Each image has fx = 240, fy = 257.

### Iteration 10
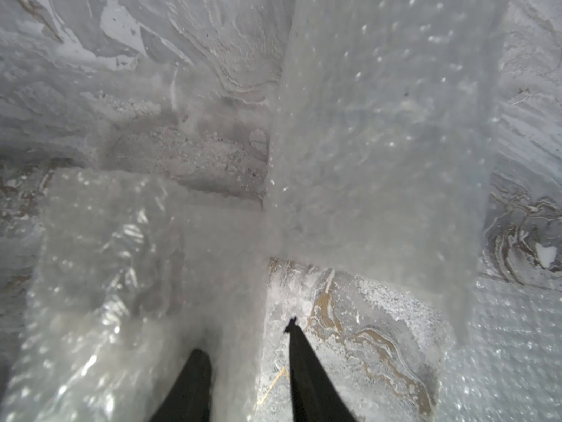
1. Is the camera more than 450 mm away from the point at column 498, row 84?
no

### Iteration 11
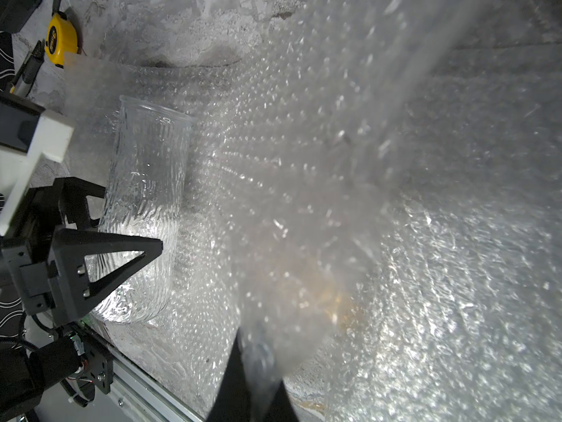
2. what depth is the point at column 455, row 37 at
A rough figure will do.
152 mm
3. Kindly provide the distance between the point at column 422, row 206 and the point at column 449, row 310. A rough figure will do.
66 mm

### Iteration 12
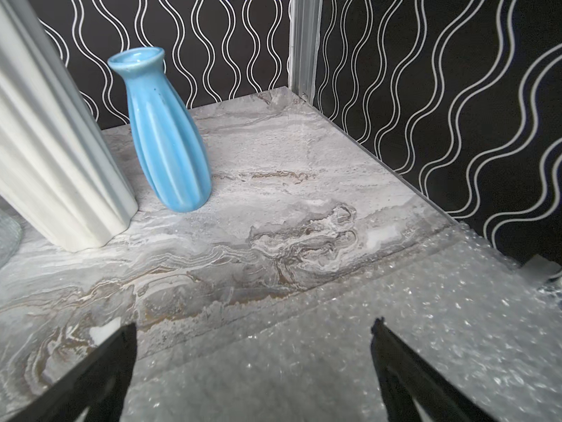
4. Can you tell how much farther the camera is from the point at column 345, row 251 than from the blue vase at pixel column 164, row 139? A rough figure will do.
34 mm
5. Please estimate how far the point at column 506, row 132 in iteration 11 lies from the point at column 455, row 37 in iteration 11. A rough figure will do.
60 mm
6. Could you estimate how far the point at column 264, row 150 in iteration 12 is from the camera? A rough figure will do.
308 mm
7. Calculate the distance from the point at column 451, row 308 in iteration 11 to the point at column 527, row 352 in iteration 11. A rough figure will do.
40 mm
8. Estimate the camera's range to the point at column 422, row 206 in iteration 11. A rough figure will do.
167 mm
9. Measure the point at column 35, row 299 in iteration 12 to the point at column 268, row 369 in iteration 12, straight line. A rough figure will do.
192 mm
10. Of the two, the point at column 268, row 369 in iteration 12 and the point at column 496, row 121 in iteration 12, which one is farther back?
the point at column 496, row 121 in iteration 12
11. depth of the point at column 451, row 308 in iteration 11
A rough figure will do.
167 mm
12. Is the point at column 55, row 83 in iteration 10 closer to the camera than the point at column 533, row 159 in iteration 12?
yes
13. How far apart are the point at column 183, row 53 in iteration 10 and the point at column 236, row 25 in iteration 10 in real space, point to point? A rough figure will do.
42 mm
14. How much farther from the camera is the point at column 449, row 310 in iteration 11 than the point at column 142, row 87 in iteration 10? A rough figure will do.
26 mm
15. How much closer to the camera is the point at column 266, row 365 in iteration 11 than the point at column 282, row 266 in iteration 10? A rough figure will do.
91 mm
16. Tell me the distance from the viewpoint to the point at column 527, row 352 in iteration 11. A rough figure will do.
155 mm
